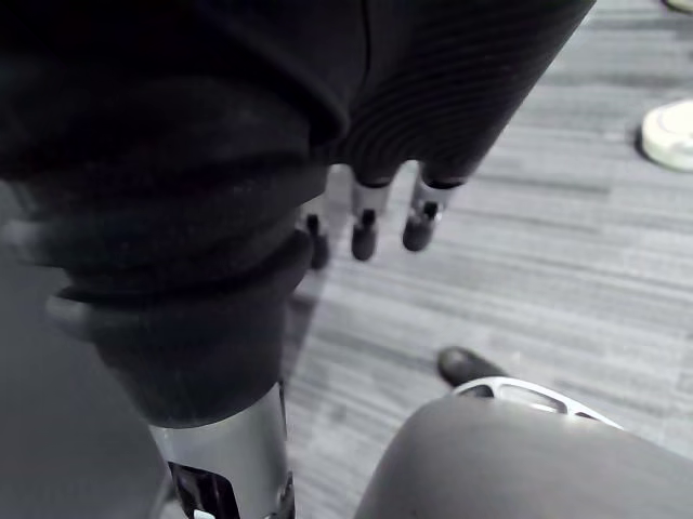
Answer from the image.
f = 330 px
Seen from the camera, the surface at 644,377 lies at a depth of 0.424m.
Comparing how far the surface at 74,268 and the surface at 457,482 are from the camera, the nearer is the surface at 74,268.
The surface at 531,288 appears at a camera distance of 0.488m.
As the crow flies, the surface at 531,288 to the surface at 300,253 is 0.515m.
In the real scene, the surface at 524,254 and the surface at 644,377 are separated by 0.217m, point to point.
